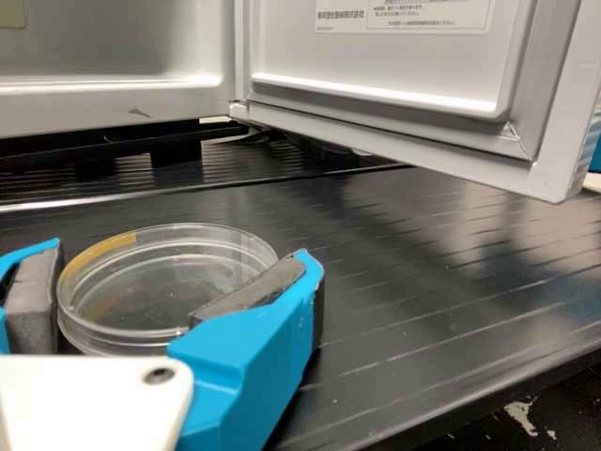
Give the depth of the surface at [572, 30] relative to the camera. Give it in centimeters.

approx. 20.2 centimetres

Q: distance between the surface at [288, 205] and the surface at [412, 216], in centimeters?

approx. 9.1 centimetres

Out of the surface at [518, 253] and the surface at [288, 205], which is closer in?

the surface at [518, 253]

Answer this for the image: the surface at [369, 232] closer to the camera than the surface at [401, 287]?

no

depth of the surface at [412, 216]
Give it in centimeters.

approx. 30.5 centimetres

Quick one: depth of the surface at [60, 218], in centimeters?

approx. 28.1 centimetres

